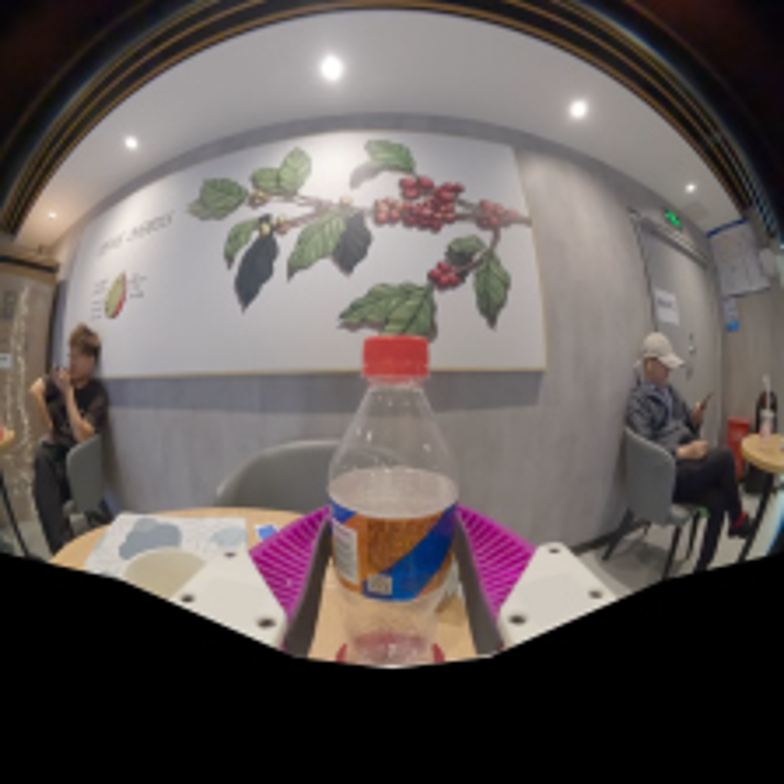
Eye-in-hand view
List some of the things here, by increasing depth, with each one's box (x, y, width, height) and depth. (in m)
round wooden table: [49, 508, 427, 154], 0.201 m
gray chair: [214, 441, 126, 70], 1.051 m
coffee plant wall picture: [74, 130, 472, 244], 1.151 m

